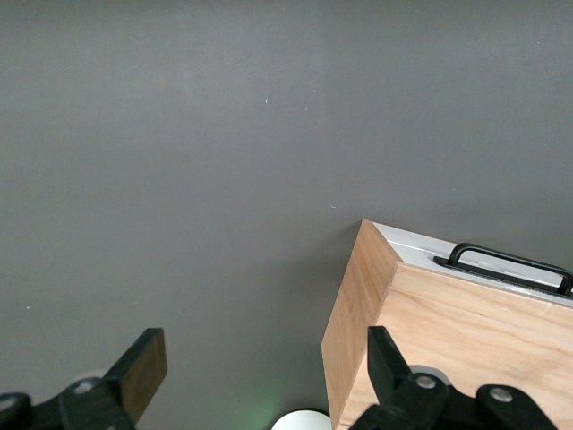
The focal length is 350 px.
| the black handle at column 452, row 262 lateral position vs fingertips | Right by 22 cm. |
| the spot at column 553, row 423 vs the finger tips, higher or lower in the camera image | Lower. |
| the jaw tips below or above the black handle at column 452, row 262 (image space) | Below. |
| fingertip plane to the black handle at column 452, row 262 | 28 cm. |
